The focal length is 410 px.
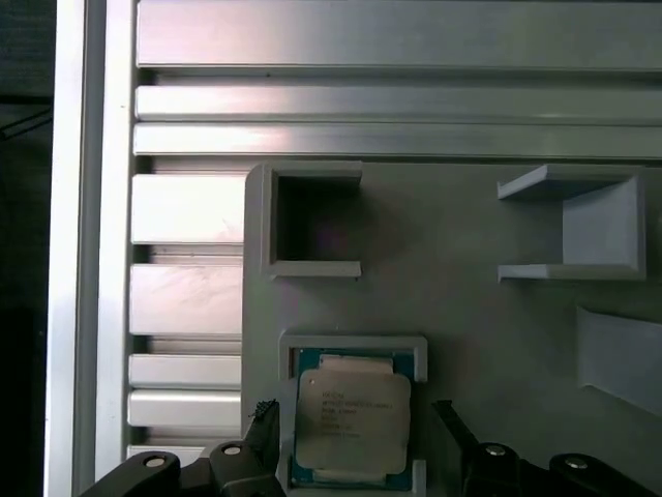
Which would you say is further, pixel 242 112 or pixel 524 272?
pixel 242 112

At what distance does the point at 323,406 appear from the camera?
6.11 inches

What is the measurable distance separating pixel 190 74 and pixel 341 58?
0.070 meters

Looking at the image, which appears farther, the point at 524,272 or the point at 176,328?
the point at 176,328

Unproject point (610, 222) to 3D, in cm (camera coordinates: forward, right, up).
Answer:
(14.4, 10.0, 1.1)

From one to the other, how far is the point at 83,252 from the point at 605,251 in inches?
8.36

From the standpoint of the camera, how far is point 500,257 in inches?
6.79

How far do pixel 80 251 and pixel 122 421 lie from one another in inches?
3.06

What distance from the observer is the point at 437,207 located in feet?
0.570

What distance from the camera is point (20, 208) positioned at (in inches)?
40.59

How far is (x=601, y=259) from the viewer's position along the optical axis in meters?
0.149

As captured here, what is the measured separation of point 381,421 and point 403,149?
11.3 centimetres

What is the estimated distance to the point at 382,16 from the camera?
7.19 inches

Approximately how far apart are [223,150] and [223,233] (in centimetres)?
3.7

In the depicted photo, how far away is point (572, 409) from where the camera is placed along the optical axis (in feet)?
0.559

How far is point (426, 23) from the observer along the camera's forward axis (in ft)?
0.598

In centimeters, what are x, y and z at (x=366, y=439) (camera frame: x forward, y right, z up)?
(15.5, 1.4, -7.1)

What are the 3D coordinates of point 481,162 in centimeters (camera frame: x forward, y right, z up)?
(18.3, 6.8, 4.1)

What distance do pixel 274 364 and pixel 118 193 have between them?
0.103 meters

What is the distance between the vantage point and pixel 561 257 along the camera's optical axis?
0.172 metres
